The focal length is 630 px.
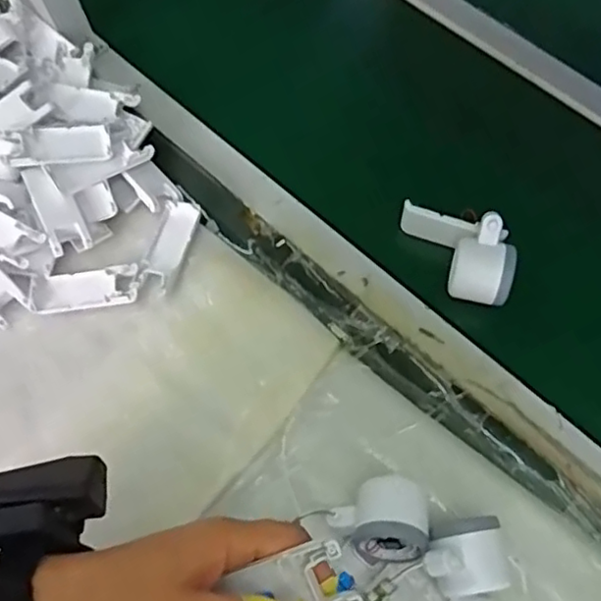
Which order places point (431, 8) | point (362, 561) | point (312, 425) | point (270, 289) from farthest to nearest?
point (431, 8)
point (270, 289)
point (312, 425)
point (362, 561)

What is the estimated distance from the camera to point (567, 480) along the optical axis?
531 mm

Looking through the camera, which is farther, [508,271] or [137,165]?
[137,165]

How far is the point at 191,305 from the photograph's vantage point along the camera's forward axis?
0.61 m

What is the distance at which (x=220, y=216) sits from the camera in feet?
2.18

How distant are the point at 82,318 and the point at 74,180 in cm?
13.8

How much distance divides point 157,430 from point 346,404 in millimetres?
171

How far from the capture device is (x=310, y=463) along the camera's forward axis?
55.2 centimetres

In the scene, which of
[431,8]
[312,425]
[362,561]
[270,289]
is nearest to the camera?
[362,561]

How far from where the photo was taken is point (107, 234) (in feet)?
2.14

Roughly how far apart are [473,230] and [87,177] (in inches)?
15.13

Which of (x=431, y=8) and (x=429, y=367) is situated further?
(x=431, y=8)

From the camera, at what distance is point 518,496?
52.8cm

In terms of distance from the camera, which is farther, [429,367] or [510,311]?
[510,311]

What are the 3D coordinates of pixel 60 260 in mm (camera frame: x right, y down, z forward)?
(-236, -38, 640)

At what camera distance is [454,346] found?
596 mm

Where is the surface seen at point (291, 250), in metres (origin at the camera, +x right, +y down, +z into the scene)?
(-0.009, -0.050, 0.648)

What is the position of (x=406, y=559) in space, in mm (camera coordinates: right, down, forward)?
(84, 207, 490)

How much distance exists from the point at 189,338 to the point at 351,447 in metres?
0.18

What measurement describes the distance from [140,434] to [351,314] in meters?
0.22

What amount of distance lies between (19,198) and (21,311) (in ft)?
0.36

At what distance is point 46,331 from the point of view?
0.62 m

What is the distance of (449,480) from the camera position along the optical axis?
1.765 ft
